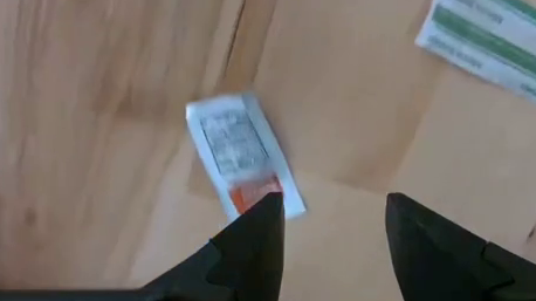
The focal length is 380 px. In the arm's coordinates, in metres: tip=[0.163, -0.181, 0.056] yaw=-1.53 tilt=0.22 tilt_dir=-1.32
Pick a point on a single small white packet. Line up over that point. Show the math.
Single small white packet: pixel (240, 154)
Going straight down, the gripper lands at: (300, 152)
Error right in the image ≈ -0.025 m
Error up in the image ≈ 0.001 m
Image right, in the arm's axes = (cos(yaw), sin(yaw)) = (cos(-1.53), sin(-1.53)) = (0.041, -0.999)
Image up, in the arm's axes = (-sin(yaw), cos(yaw)) = (0.999, 0.041)
Move = error right × image right + error up × image up = -0.025 × (0.041, -0.999) + 0.001 × (0.999, 0.041) = (0.000, 0.025) m
New position = tip + move = (0.163, -0.181) + (0.000, 0.025) = (0.163, -0.156) m
Length of the move = √(0.000² + 0.025²) = 0.025 m
Lined up already (within 0.02 m)? 0.025 ≥ 0.02, so no
